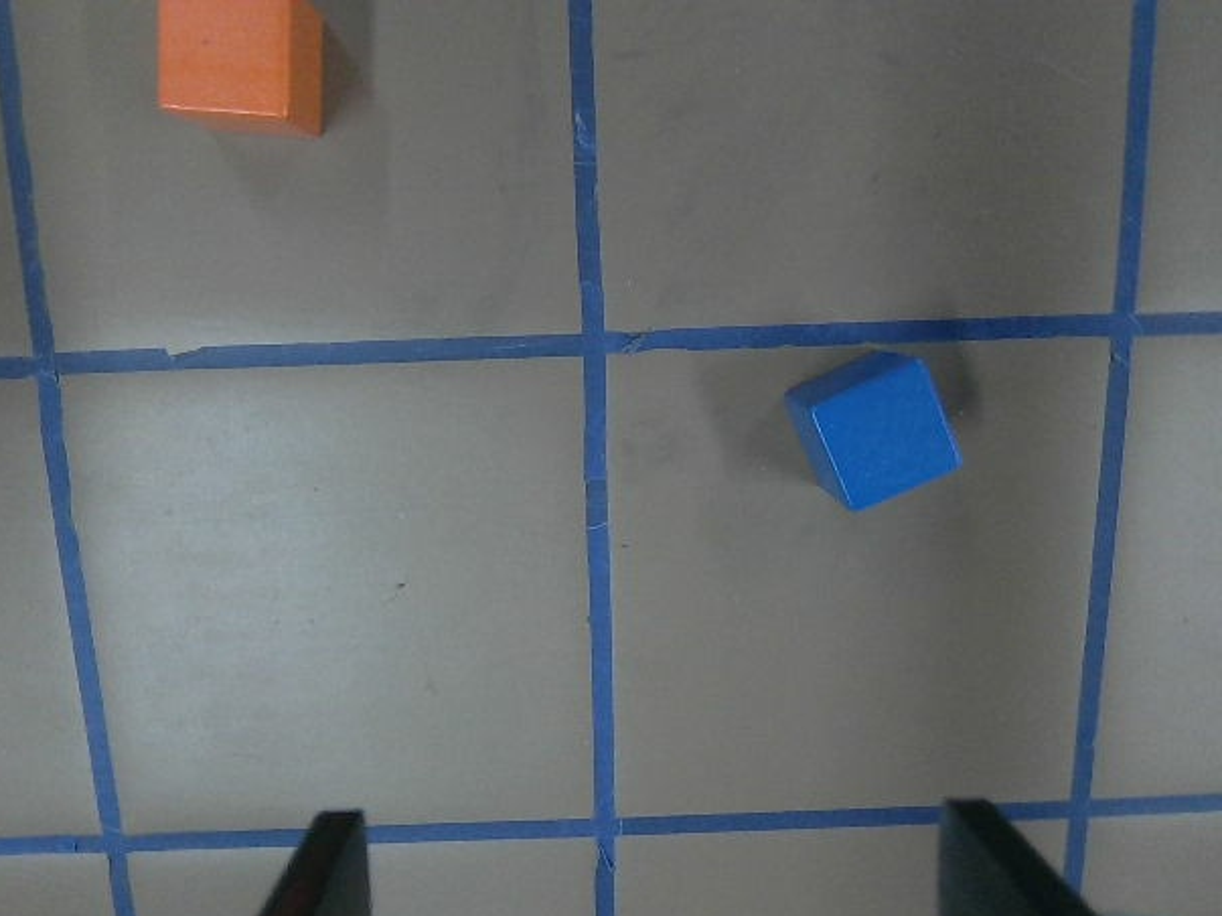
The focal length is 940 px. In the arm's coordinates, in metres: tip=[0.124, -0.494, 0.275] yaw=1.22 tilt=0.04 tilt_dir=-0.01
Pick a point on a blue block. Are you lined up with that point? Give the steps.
Blue block: pixel (872, 426)
Going straight down, the gripper lands at: (600, 529)
Gap right in the image ≈ 0.108 m
Gap up in the image ≈ 0.049 m
Image right, in the arm's axes = (cos(yaw), sin(yaw)) = (cos(1.22), sin(1.22)) = (0.344, 0.939)
Image up, in the arm's axes = (-sin(yaw), cos(yaw)) = (-0.939, 0.344)
Move = gap right × image right + gap up × image up = 0.108 × (0.344, 0.939) + 0.049 × (-0.939, 0.344) = (-0.009, 0.118) m
Goal = tip + move = (0.124, -0.494) + (-0.009, 0.118) = (0.115, -0.376) m
Length of the move = √((-0.009)² + 0.118²) = 0.118 m
Lined up (within 0.02 m)? 0.118 ≥ 0.02, so no
